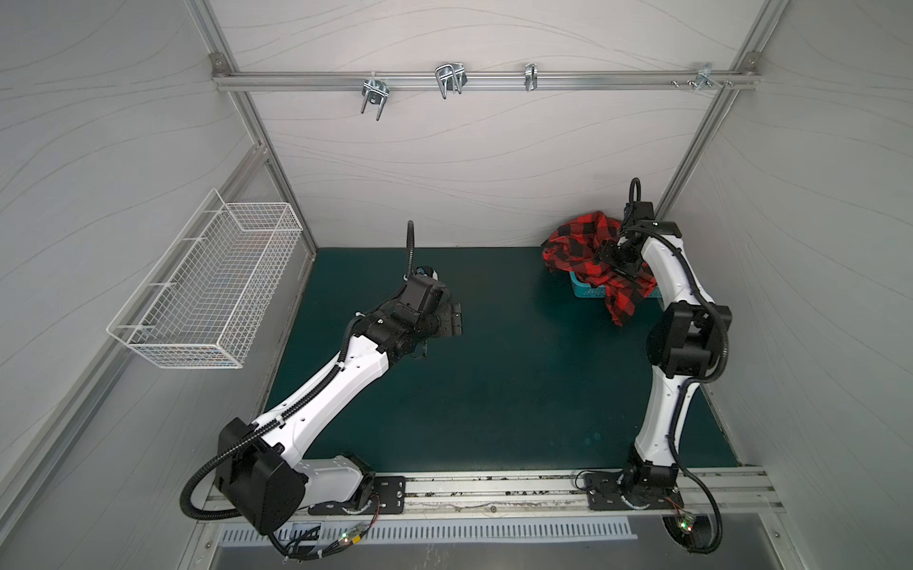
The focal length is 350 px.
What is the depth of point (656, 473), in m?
0.659
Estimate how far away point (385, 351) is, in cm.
51.4
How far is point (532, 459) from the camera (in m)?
0.815
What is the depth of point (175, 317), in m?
0.639
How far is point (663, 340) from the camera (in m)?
0.593
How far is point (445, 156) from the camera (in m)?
0.971
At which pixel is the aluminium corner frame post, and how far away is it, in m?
(220, 62), 0.786 m
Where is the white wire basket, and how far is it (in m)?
(190, 305), 0.675 m
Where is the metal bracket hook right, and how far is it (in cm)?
(705, 76), 78.7 cm
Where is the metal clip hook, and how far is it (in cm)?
(531, 81), 80.3 cm
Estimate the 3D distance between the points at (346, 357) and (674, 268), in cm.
58.1
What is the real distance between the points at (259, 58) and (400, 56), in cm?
34.1
